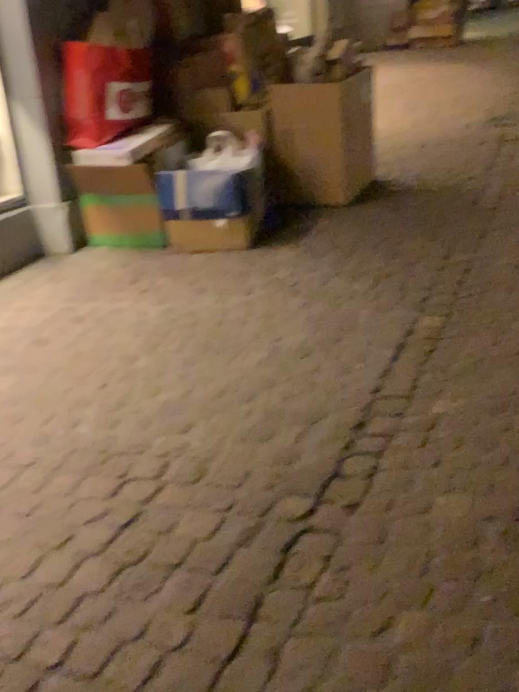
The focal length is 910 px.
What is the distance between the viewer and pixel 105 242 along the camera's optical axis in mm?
4432

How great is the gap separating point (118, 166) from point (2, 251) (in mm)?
691

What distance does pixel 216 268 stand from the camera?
4.07 metres

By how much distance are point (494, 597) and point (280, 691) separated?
1.56ft

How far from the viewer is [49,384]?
311 centimetres

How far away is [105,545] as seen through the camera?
88.0 inches

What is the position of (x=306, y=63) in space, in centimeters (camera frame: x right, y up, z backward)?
(25, 150, -480)

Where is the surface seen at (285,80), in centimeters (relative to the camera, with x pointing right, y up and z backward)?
(13, 138, -473)

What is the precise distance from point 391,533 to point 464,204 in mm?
2740

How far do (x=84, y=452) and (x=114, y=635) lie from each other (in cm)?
81

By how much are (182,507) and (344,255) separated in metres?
1.97

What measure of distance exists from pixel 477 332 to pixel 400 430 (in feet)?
2.24

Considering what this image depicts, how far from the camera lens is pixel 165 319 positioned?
3.53 meters

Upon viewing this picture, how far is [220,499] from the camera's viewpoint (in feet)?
7.79

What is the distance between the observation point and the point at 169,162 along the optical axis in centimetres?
436

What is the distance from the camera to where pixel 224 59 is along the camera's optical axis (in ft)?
15.3

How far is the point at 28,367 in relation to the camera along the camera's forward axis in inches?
129

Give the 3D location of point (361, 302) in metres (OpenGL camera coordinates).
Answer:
(0.39, 0.17, -3.50)
